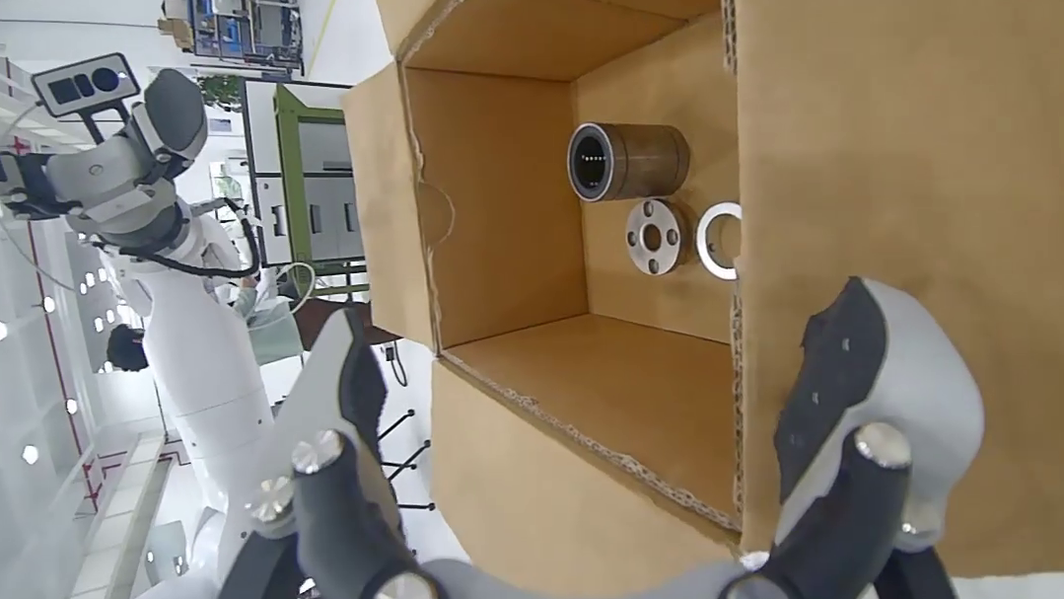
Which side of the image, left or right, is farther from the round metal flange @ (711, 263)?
left
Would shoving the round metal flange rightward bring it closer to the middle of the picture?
no
